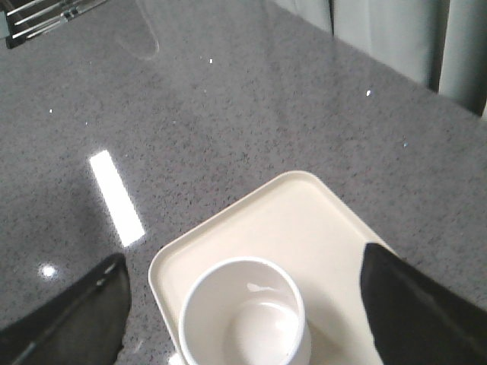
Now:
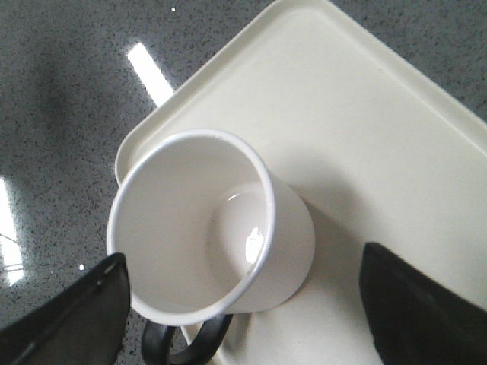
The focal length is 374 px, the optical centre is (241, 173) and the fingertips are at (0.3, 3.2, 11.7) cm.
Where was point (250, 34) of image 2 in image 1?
[262, 192]
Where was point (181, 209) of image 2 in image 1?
[215, 312]
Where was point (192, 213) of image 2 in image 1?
[220, 316]
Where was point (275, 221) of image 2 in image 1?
[304, 321]
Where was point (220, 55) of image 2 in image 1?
[238, 203]
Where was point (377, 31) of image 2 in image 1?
[350, 205]
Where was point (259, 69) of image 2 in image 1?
[269, 216]
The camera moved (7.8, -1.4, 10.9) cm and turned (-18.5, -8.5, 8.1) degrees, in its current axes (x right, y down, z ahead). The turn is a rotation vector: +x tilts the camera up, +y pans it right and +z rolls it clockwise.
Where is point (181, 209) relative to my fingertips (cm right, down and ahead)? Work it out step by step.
Same point in image 1: (215, 312)
Lens distortion: small
Corrected for the turn = (215, 312) rotated by (18.5, 8.5, -8.1) degrees = (281, 184)
Shift in x = 281 - 181 = 100 px
Pixels from centre = 281 - 241 = 40 px
Depth = (focal length * move right - pixels from centre * move ahead) / shift = (374 * 7.8 - 40 * 10.9) / 100 = (2917.2 - 436) / 100 = 2481.2 / 100 = 24.8 cm
Right of the camera = (x - centre x) * depth / focal length = (181 - 241) * 24.8 / 374 = -4.0 cm
Down from the camera = (y - centre y) * depth / focal length = (209 - 173) * 24.8 / 374 = 2.4 cm
Offset = (right, down, depth) - fingertips = (-4.0, 2.4, 24.8) - (0.3, 3.2, 11.7) = (-4.3, -0.8, 13.1) cm
Would closing now pinch that exact spot? no
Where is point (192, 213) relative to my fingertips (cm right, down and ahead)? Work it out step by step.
Same point in image 1: (220, 316)
Lens distortion: small
Corrected for the turn = (220, 316) rotated by (18.5, 8.5, -8.1) degrees = (286, 187)
Shift in x = 286 - 192 = 94 px
Pixels from centre = 286 - 241 = 45 px
Depth = (focal length * move right - pixels from centre * move ahead) / shift = (374 * 7.8 - 45 * 10.9) / 94 = (2917.2 - 490.5) / 94 = 2426.7 / 94 = 25.8 cm
Right of the camera = (x - centre x) * depth / focal length = (192 - 241) * 25.8 / 374 = -3.4 cm
Down from the camera = (y - centre y) * depth / focal length = (213 - 173) * 25.8 / 374 = 2.8 cm
Offset = (right, down, depth) - fingertips = (-3.4, 2.8, 25.8) - (0.3, 3.2, 11.7) = (-3.7, -0.4, 14.1) cm
Would closing now pinch that exact spot? no
